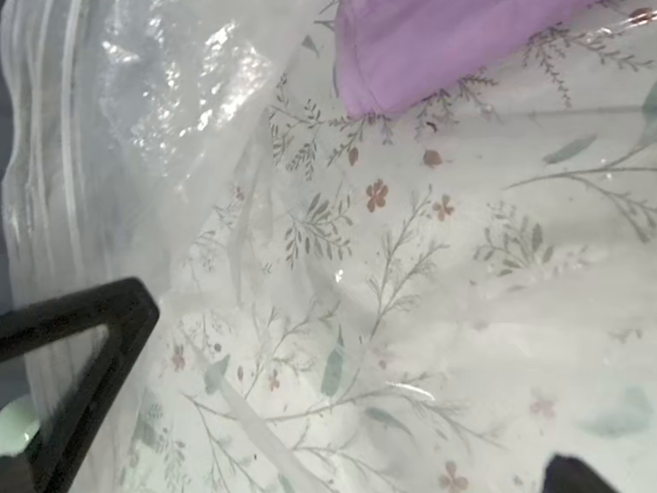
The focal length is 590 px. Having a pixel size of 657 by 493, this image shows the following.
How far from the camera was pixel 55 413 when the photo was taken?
0.527 ft

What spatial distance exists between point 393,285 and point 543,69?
12.6 centimetres

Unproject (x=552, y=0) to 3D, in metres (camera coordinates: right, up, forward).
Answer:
(0.098, 0.102, 0.253)

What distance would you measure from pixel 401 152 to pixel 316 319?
104mm

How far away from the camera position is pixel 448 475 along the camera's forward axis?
28.1cm

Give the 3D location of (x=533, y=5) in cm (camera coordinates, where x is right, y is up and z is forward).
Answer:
(9.1, 10.1, 25.6)

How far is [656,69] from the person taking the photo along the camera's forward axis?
9.51 inches

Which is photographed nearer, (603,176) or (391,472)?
(603,176)

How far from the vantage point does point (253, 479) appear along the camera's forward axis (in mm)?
369

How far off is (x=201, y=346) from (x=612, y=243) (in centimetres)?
28.7

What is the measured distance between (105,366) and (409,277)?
0.183 metres

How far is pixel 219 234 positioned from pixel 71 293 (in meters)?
0.285

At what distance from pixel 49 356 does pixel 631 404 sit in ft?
0.664

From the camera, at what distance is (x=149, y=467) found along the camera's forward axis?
0.451 m

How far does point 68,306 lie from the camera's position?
154mm

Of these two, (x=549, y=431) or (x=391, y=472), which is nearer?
(x=549, y=431)

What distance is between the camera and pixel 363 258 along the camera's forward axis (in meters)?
0.337

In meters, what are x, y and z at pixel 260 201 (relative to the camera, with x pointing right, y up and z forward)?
(-0.050, 0.031, 0.413)

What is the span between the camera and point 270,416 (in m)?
0.369

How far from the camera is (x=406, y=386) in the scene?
304 millimetres
